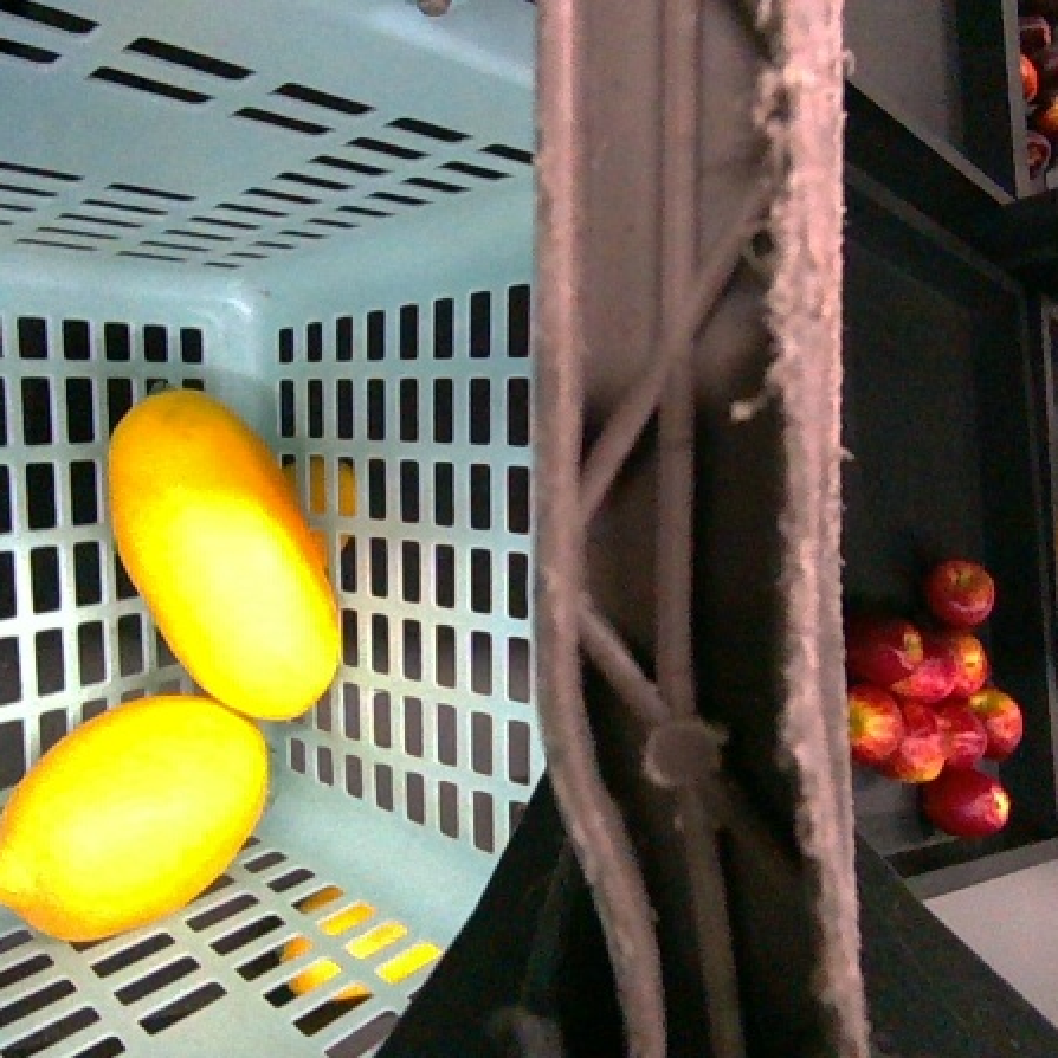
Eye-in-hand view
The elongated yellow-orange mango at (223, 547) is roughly 55 mm across.
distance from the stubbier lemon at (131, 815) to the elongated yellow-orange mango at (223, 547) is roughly 81 mm
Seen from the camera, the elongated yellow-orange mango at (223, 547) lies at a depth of 287 mm.
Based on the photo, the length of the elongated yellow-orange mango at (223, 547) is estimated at 110 mm.
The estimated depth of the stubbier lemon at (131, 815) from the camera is 273 mm.
